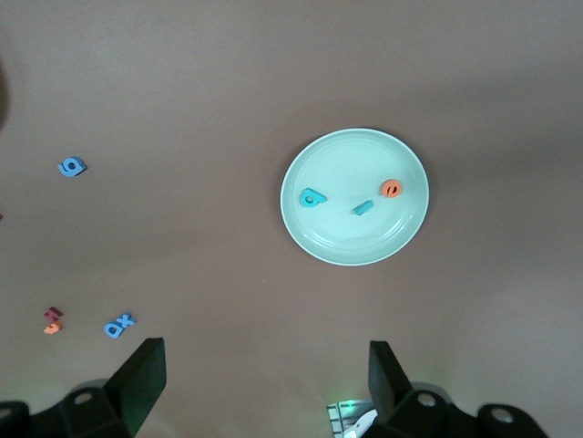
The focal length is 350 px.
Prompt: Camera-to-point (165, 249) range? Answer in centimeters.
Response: It's 55.7 cm away.

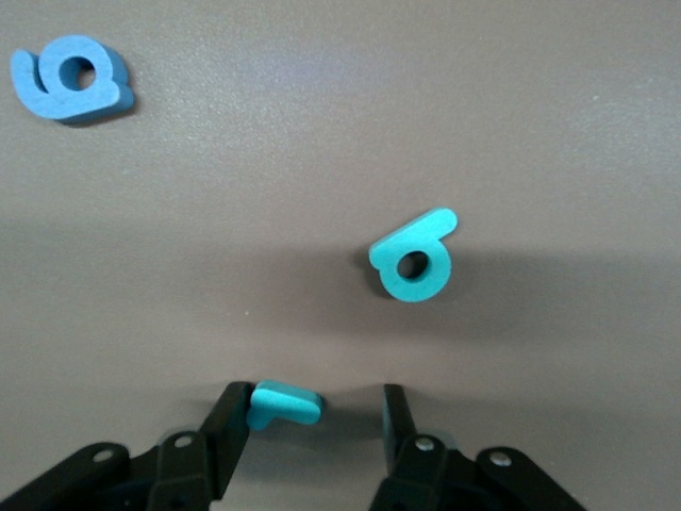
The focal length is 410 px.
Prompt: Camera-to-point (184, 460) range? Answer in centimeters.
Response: It's 10.8 cm away.

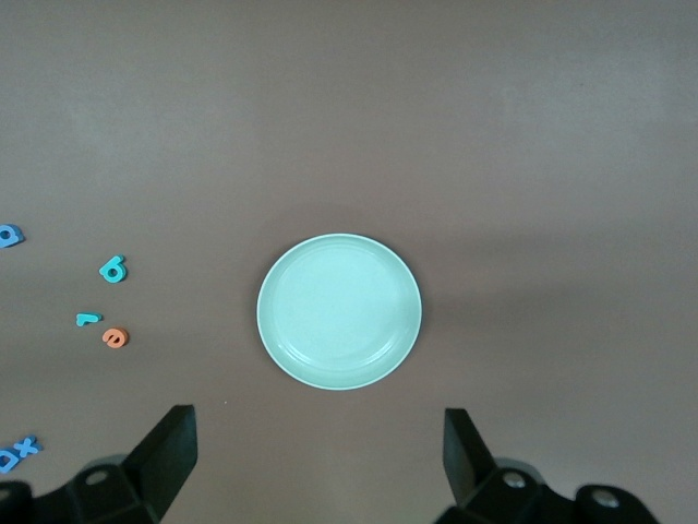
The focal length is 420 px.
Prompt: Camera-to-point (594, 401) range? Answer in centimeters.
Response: It's 57.6 cm away.

